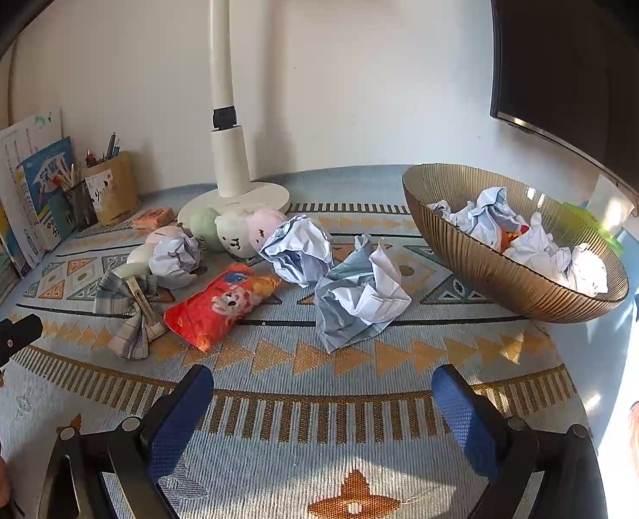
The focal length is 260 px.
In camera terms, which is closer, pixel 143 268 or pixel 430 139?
pixel 143 268

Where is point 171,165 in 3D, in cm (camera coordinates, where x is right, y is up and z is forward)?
(-26.7, 17.9, 41.1)

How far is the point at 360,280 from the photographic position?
0.186 metres

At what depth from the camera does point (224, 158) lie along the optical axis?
1.080ft

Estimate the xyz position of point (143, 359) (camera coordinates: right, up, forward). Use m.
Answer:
(-0.136, -0.072, 0.159)

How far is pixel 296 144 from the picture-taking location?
0.397m

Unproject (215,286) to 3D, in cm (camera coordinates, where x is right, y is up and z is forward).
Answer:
(-8.1, -1.9, 19.3)

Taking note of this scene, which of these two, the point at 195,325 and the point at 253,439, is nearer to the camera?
the point at 253,439

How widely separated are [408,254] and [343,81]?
28.0 centimetres

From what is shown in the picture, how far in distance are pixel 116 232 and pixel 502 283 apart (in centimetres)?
50.8

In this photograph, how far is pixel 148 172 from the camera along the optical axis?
1.358ft

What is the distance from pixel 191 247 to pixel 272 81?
29.2 cm

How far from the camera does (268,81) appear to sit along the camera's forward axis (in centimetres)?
33.5

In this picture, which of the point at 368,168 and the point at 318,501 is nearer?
the point at 318,501

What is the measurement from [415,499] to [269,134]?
0.460m

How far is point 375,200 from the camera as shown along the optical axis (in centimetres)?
37.7

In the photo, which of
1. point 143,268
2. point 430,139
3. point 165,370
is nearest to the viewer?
point 165,370

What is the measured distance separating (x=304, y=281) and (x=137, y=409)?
154 millimetres

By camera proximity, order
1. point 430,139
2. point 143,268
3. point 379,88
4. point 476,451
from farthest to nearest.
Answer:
point 430,139 → point 379,88 → point 143,268 → point 476,451

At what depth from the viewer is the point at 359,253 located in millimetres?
177

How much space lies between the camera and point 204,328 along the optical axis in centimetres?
15.9

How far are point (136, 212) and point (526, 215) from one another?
2.070 ft

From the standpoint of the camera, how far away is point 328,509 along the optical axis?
85 mm
